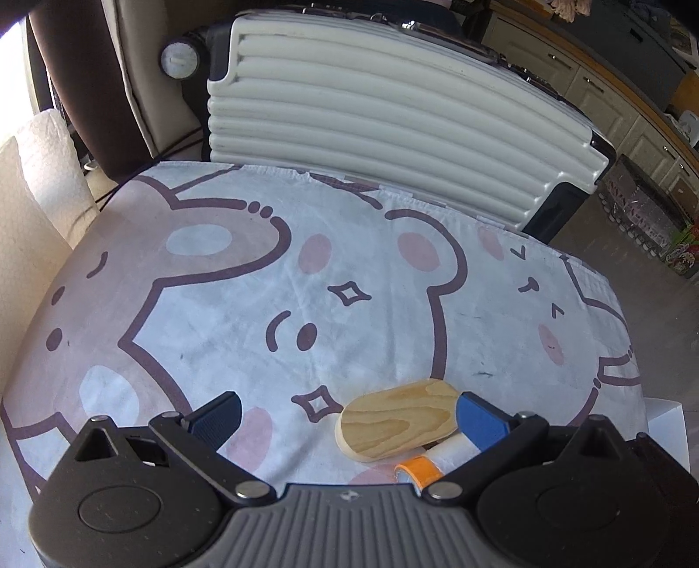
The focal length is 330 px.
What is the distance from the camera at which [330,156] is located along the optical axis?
1.113 feet

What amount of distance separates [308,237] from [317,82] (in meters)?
0.16

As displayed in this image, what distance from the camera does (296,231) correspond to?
0.31 metres

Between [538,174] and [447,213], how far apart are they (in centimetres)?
12.9

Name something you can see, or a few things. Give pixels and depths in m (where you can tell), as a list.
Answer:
- white ribbed suitcase (393, 114): 0.285 m
- oval wooden block (396, 417): 0.212 m
- white plastic roll (441, 452): 0.191 m
- bear-print cloth (306, 280): 0.281 m
- paper towel roll (39, 175)

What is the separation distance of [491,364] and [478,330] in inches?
1.37

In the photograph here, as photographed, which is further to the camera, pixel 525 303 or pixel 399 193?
pixel 399 193

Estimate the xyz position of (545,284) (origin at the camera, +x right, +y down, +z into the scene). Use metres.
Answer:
(0.242, -0.043, 0.348)

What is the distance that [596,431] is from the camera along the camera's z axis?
74mm

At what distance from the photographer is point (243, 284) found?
0.876 feet

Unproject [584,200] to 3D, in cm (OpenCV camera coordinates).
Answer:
(31.3, -15.7, 32.7)

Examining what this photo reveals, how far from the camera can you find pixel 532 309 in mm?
322

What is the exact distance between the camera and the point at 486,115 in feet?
0.88

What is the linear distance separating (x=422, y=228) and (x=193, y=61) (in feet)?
1.03

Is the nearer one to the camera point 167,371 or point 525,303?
point 167,371

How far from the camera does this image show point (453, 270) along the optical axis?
0.32m

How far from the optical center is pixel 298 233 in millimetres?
306

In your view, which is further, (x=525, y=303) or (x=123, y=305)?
(x=525, y=303)
